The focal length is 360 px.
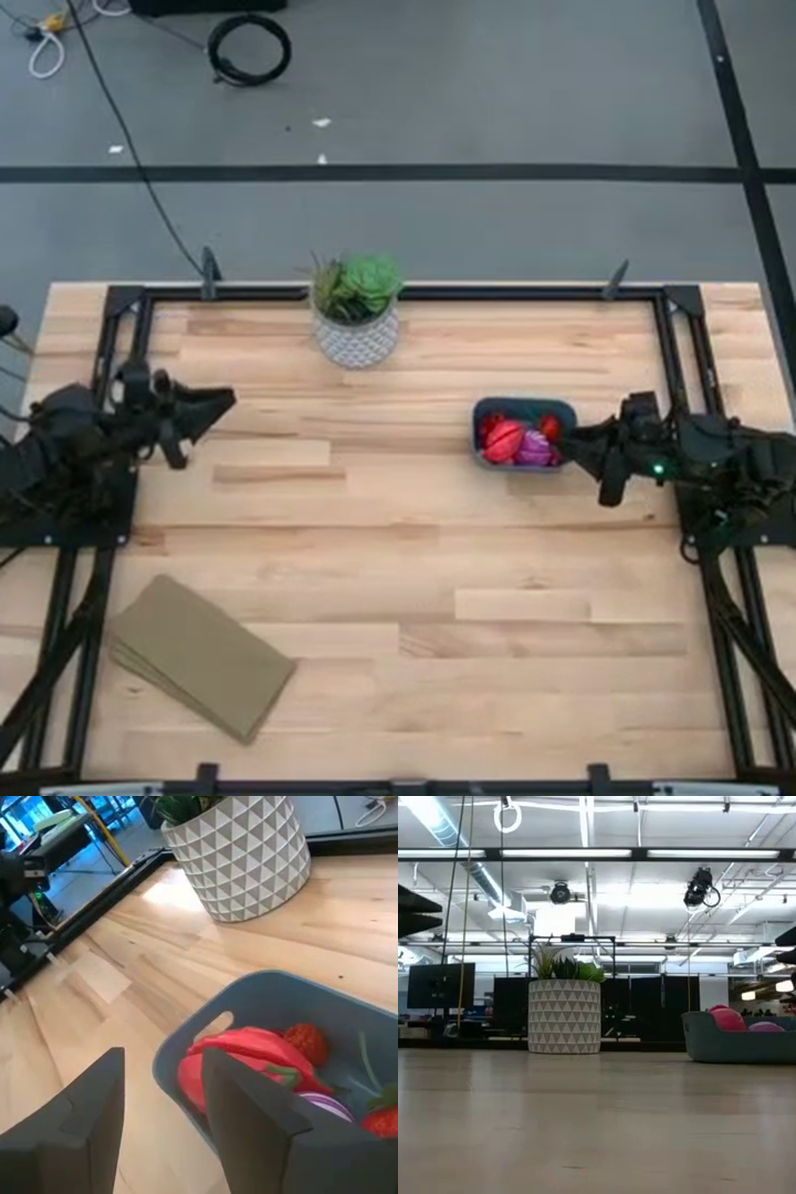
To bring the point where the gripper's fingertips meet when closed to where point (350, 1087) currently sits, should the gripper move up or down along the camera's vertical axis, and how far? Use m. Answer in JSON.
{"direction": "down", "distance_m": 0.033}

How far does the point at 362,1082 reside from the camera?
21.6cm

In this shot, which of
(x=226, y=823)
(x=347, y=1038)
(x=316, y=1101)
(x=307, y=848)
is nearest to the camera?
(x=316, y=1101)

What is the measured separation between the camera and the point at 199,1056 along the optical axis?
8.20 inches

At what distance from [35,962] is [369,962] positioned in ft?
1.851

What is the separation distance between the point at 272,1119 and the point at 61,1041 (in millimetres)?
401

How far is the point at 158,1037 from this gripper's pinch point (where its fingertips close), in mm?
233

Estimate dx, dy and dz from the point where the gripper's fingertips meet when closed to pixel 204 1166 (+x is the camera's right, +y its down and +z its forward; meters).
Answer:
(0.012, 0.087, 0.116)

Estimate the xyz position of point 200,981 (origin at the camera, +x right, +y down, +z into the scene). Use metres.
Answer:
(0.000, -0.014, 0.374)

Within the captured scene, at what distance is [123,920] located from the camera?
24.43 inches

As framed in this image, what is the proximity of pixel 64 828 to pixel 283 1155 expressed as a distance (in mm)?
1062

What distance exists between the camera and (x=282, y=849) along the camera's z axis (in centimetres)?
37.7

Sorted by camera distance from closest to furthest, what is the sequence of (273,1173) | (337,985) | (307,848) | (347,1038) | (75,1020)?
(273,1173)
(347,1038)
(337,985)
(307,848)
(75,1020)

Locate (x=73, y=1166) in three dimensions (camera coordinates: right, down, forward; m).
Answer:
(-0.017, 0.024, 0.046)

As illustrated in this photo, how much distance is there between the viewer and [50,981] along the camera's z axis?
0.587 meters

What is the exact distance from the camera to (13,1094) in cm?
38.7

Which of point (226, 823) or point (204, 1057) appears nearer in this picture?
point (204, 1057)

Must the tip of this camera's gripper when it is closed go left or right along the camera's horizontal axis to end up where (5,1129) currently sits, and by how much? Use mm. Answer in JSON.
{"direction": "left", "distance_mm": 193}

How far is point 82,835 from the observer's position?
0.950 meters

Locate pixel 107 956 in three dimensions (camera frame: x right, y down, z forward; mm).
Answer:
(-141, -59, 537)

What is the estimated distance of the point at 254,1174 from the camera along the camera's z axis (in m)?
0.076

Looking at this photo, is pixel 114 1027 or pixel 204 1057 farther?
pixel 114 1027

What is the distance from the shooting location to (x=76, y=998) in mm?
490

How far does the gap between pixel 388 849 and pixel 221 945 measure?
179 mm

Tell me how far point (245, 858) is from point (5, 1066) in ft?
1.281

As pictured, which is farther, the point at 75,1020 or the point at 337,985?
the point at 75,1020

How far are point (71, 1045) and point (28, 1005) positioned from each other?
0.207 meters
